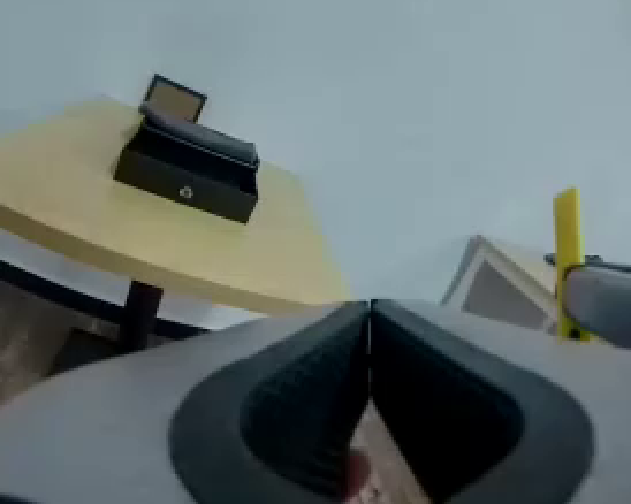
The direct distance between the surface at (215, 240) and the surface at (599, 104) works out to 65.4 in.
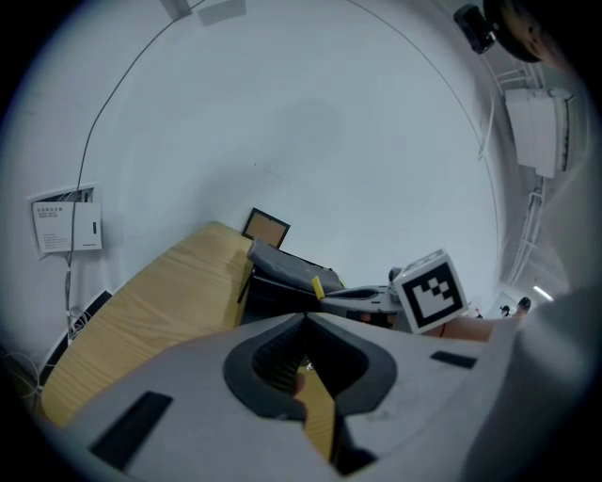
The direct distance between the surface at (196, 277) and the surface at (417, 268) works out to 13.5 in.
